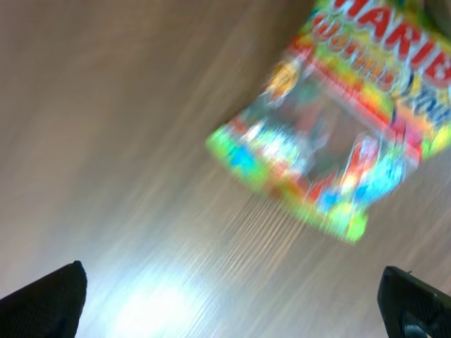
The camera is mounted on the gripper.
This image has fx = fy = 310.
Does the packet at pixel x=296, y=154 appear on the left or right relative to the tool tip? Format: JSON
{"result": "right"}
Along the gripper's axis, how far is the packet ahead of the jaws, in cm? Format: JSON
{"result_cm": 14.5}
